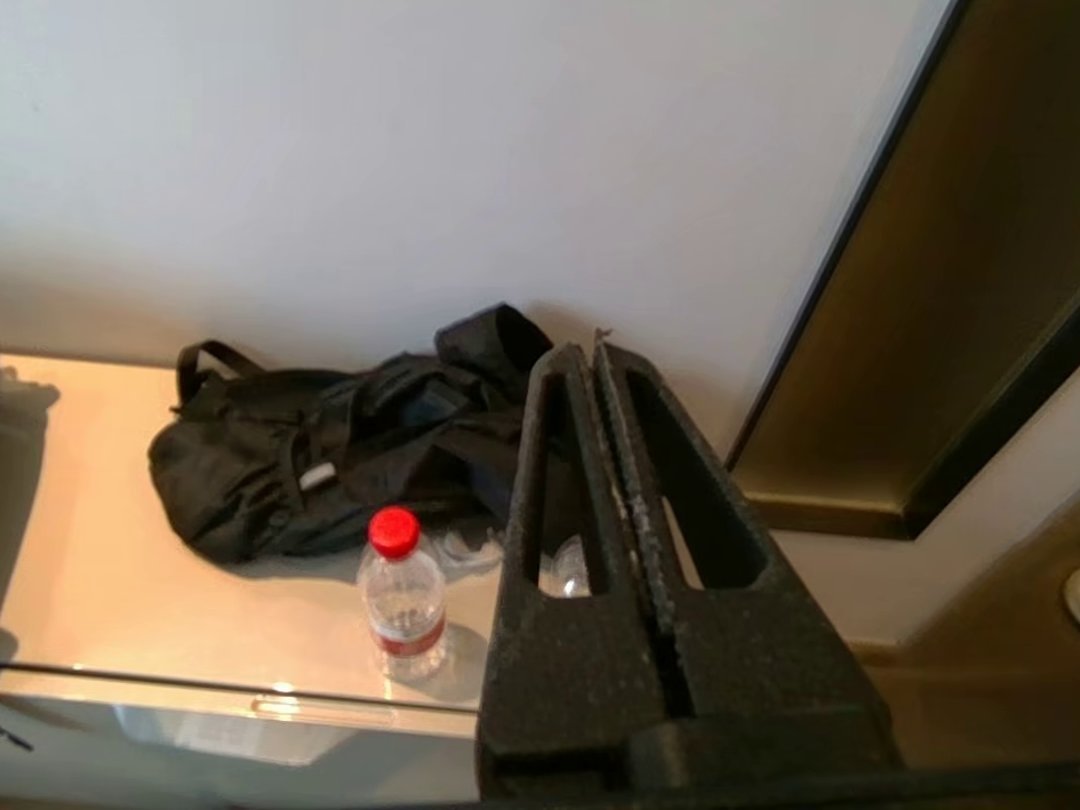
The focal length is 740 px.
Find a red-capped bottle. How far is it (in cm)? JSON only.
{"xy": [402, 583], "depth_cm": 53.6}
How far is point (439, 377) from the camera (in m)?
0.696
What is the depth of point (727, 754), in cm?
6.3
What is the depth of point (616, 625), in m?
0.080
